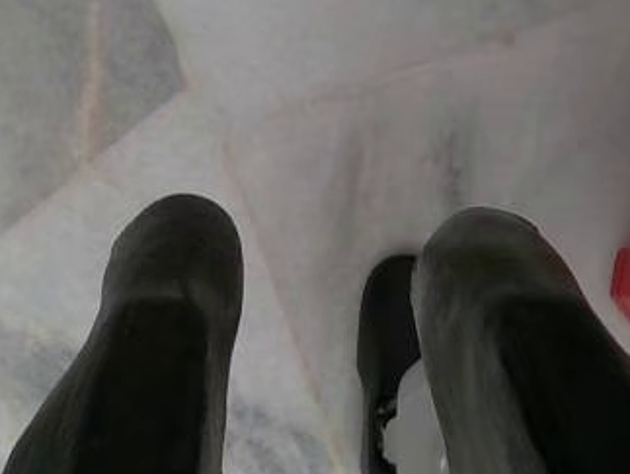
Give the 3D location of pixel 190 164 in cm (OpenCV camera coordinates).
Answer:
(-10.3, -5.9, 64.4)

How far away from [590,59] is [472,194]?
141 millimetres

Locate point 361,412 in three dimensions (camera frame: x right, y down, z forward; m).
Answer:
(0.038, 0.143, 0.646)

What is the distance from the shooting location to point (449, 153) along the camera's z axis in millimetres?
637

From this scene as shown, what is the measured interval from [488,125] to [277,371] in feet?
0.858

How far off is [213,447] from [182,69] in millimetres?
600

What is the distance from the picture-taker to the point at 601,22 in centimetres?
62.9

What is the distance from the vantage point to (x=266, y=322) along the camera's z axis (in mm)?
646

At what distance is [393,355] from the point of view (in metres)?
0.624

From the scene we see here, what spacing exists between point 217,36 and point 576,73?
289 mm

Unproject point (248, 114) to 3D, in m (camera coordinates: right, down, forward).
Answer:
(-0.054, -0.100, 0.640)

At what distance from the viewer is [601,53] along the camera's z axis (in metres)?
0.630

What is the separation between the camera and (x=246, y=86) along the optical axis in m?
0.639

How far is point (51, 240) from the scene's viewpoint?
652 mm

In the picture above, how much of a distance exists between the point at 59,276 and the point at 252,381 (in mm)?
185

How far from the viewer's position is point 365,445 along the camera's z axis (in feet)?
2.117

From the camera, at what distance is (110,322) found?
7.4 cm

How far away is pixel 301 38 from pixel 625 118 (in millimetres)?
265
